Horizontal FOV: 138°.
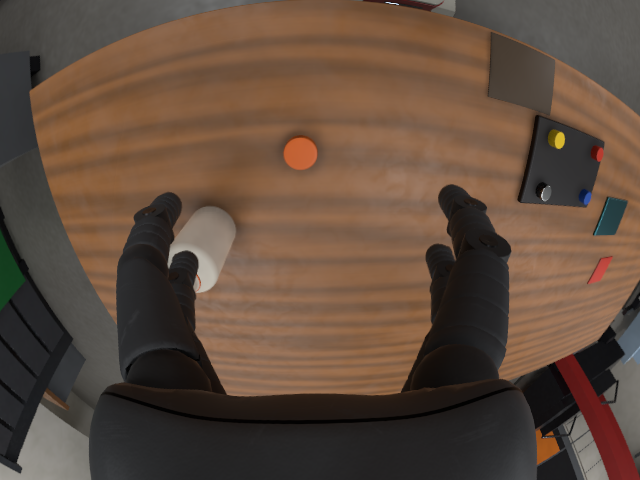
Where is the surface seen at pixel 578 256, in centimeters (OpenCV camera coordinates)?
(61.0, 3.9, 41.2)

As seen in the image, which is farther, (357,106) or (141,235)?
(357,106)

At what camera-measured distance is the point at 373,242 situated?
14.40 inches

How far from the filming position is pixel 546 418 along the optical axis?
2107 millimetres

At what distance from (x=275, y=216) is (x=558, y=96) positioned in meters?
0.47

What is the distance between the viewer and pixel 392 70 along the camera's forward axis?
245mm

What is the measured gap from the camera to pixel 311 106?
267 millimetres

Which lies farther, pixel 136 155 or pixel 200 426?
pixel 136 155

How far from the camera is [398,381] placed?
0.60 meters

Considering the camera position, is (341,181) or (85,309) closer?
(341,181)

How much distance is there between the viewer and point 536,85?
0.772 feet

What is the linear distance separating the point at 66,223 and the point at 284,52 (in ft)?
1.51

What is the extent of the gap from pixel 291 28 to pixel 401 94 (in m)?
0.14

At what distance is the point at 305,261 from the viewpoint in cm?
37.9

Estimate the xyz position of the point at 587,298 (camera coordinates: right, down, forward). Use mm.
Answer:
(842, 184, 514)

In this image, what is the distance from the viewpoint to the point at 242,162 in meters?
0.30

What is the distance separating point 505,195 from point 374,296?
0.875ft

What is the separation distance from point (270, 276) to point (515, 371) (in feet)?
3.07

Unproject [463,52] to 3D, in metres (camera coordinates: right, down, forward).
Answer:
(0.171, -0.223, 0.227)

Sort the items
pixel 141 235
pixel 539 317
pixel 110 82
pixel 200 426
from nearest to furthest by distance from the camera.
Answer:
pixel 200 426 → pixel 141 235 → pixel 110 82 → pixel 539 317

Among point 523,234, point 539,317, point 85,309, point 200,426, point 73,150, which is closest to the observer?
point 200,426

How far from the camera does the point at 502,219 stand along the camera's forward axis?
353mm

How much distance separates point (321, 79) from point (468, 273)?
0.870ft
